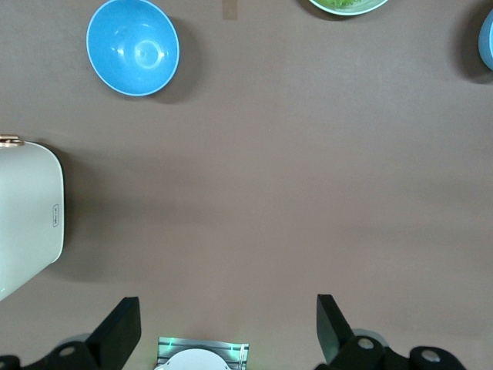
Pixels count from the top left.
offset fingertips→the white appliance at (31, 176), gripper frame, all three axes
Left by 12.6 inches, up by 2.1 inches, forward by 11.5 inches
